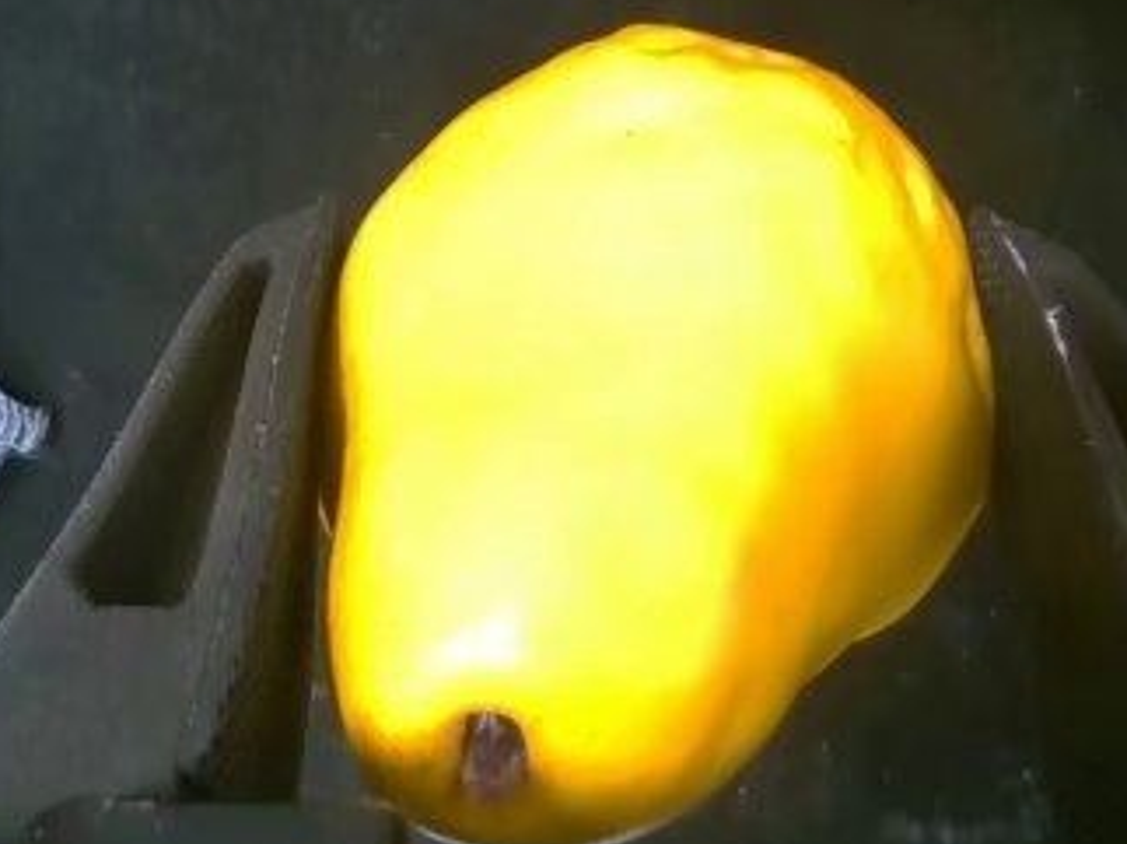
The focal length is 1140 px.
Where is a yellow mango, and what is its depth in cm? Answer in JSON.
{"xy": [666, 358], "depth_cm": 9.4}
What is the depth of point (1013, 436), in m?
0.114
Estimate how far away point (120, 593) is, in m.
0.090
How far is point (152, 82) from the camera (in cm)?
14.1
